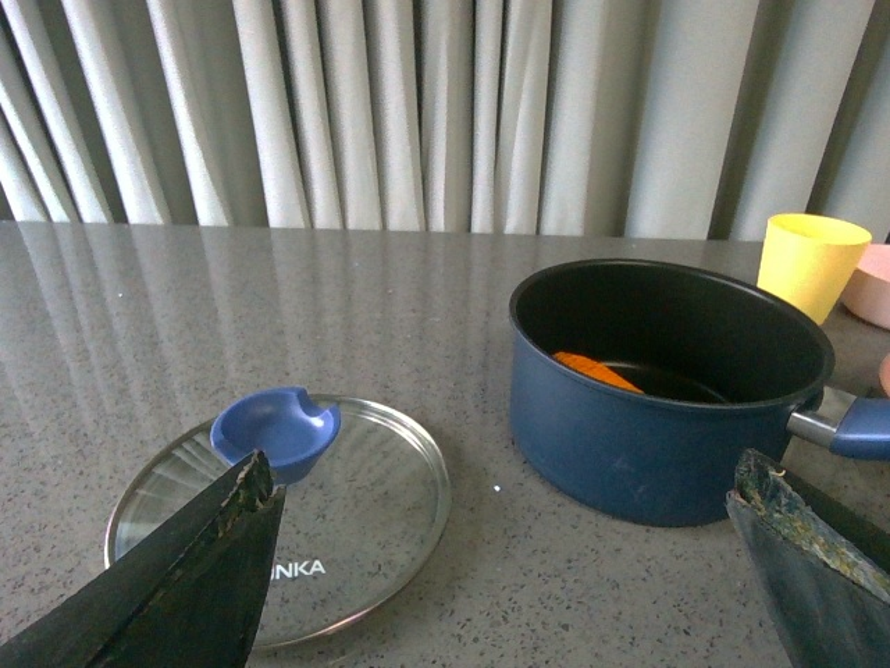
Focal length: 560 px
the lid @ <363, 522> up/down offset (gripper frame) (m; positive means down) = 0.154
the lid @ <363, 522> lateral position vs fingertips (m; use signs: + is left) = 0.050
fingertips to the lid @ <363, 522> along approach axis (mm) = 124
